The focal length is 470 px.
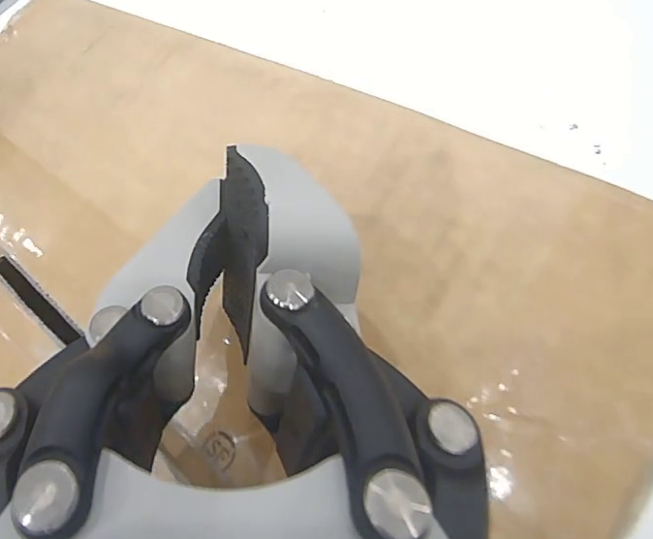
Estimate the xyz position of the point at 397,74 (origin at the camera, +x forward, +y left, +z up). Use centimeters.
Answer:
(36.0, -5.4, 15.0)

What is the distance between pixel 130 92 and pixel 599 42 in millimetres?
338

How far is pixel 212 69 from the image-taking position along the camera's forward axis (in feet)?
0.558

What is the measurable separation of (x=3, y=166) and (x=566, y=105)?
34.3cm

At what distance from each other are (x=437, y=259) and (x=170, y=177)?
0.296 feet

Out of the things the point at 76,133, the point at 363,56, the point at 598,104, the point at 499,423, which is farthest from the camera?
the point at 363,56

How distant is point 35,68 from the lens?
0.187 meters

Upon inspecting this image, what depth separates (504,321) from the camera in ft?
0.412

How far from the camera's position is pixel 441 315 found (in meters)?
0.128

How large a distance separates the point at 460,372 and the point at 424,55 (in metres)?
0.310

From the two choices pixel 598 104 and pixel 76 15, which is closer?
pixel 76 15

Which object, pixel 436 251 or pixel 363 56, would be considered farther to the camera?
pixel 363 56

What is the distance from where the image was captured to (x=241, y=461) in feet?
0.421

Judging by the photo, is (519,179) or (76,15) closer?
(519,179)

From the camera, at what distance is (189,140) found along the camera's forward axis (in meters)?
0.159

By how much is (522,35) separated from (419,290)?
12.39 inches

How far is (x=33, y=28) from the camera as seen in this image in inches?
7.87

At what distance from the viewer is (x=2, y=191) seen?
161 mm

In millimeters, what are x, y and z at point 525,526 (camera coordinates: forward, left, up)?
(111, -39, -52)

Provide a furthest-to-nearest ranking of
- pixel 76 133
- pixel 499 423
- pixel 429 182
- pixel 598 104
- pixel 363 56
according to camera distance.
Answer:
pixel 363 56
pixel 598 104
pixel 76 133
pixel 429 182
pixel 499 423

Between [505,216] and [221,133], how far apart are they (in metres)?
0.094

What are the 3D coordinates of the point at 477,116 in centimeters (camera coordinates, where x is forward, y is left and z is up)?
(33.5, -10.3, 10.5)

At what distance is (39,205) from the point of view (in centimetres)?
15.6
